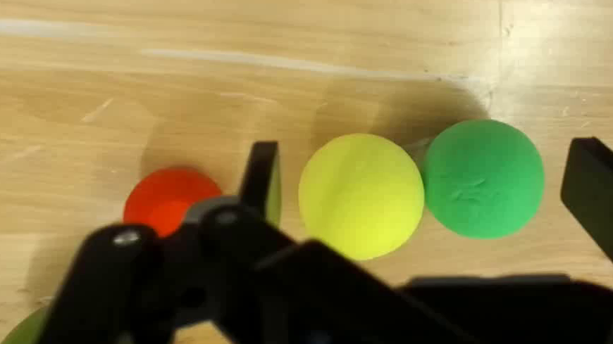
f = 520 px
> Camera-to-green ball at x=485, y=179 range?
Roughly 23.3 cm.
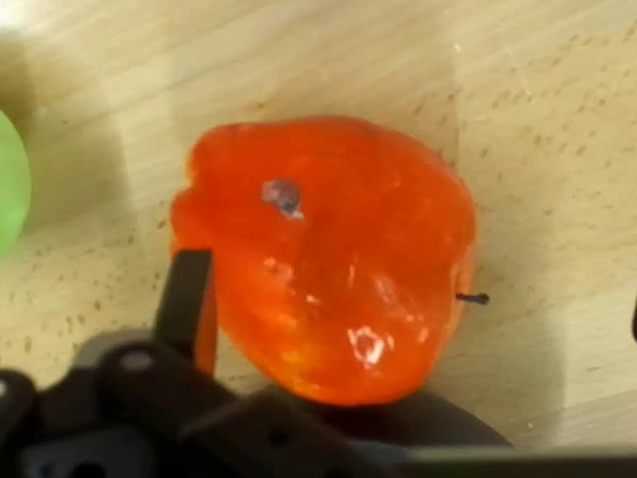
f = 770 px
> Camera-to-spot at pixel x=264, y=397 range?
Roughly 9.7 cm.
